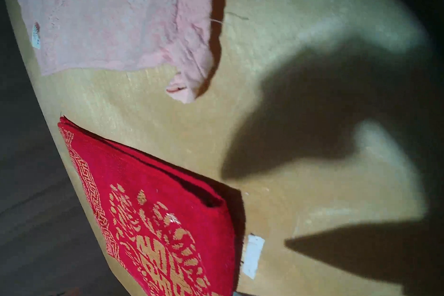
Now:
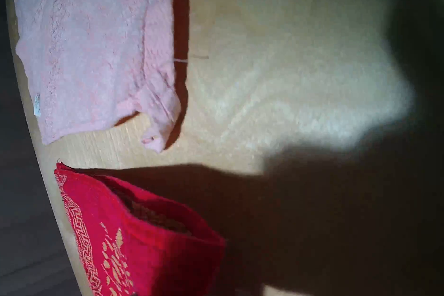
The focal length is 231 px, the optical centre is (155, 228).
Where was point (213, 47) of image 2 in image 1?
[253, 11]
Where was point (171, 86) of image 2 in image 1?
[206, 43]
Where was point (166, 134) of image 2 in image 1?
[196, 89]
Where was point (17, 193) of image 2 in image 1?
[11, 124]
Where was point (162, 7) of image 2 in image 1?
out of view
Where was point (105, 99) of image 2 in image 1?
[123, 40]
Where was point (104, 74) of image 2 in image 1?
[123, 13]
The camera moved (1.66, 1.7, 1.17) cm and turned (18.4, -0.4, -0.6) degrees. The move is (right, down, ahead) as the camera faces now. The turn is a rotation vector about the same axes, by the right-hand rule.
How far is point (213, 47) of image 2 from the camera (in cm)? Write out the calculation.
Same point in image 1: (253, 11)
Lens distortion: too large to triangulate
Depth by eye ≈ 8.6 cm
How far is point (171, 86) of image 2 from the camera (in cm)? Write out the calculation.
Same point in image 1: (206, 43)
Lens distortion: too large to triangulate
Depth by eye ≈ 10.3 cm
